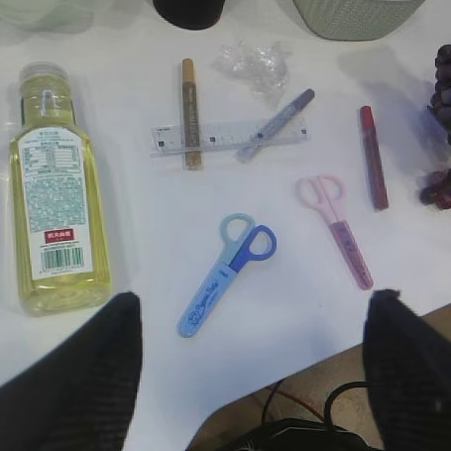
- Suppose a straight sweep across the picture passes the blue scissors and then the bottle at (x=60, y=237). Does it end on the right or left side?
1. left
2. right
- 1
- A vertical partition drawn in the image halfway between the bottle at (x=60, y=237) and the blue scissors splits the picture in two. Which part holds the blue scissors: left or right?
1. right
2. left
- 1
